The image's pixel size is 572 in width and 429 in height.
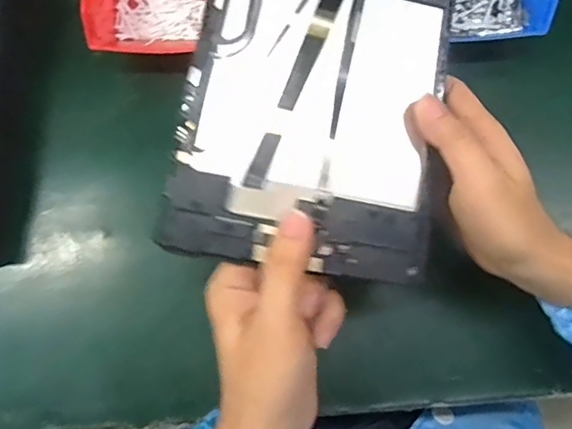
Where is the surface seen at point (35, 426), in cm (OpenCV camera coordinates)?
(-16.7, 13.9, 36.7)

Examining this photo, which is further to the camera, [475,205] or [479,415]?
[479,415]

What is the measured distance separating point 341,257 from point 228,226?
0.066 m

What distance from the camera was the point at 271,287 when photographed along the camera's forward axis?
27.5cm

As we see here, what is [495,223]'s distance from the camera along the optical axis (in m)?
0.282

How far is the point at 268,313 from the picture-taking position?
10.78 inches

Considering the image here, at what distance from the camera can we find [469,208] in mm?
288

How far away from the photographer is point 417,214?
0.295m

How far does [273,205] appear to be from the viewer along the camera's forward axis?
28.8 cm

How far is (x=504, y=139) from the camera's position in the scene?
0.290 meters

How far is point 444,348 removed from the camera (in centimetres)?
38.0

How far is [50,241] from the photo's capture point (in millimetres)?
390

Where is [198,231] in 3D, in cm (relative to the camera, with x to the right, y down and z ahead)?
(-4.7, 0.8, 28.1)

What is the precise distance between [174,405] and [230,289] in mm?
123

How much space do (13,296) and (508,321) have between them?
0.365 metres

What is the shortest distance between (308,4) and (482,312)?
259 mm

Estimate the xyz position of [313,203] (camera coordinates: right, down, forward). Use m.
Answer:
(0.017, -0.008, 0.288)

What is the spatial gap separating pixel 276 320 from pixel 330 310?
5.5 centimetres

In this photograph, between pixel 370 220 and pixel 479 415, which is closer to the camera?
pixel 370 220

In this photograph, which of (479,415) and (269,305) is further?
(479,415)

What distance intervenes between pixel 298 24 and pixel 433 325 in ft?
0.790
